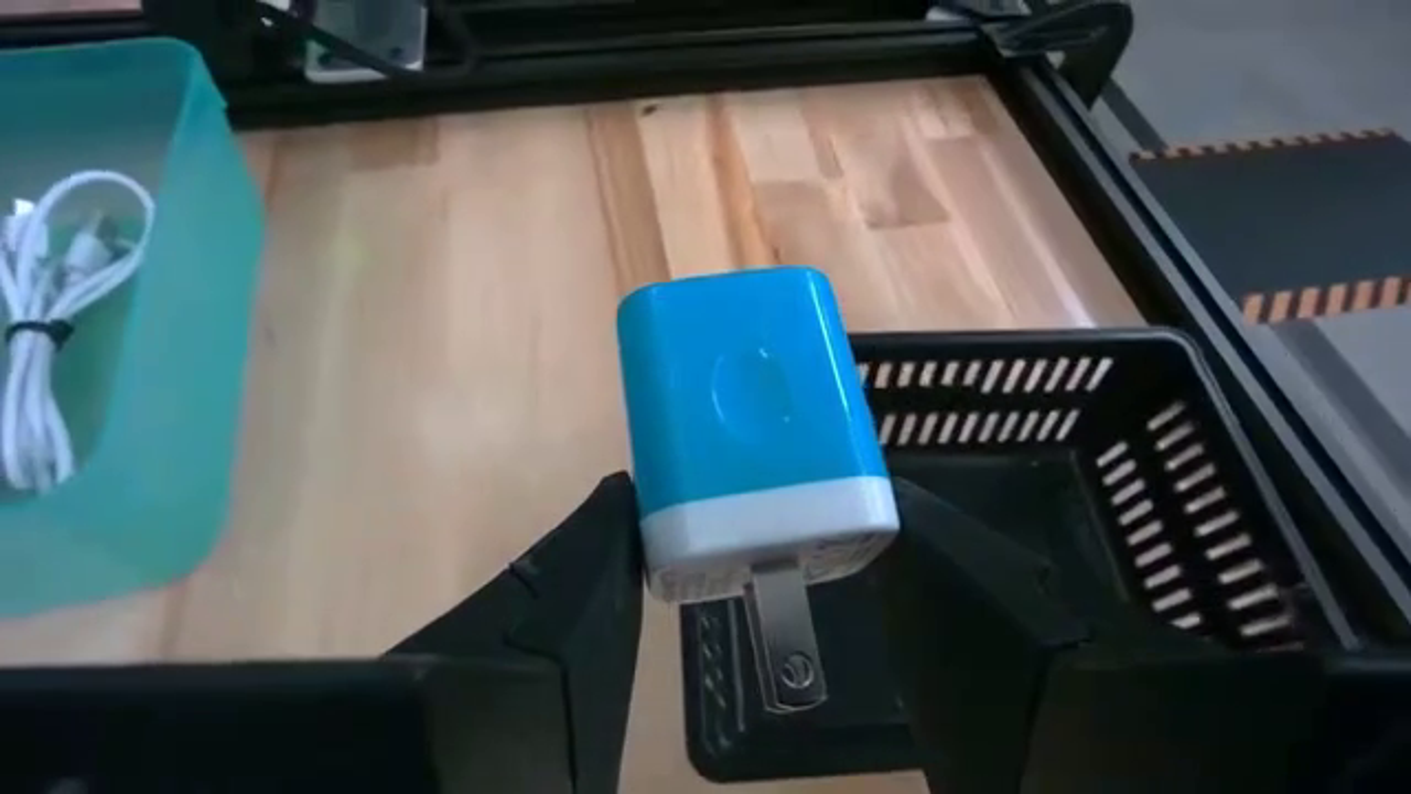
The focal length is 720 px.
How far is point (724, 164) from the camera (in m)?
0.323
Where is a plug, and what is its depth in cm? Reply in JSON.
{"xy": [766, 499], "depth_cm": 8.3}
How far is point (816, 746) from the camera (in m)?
0.185
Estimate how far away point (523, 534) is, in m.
0.226
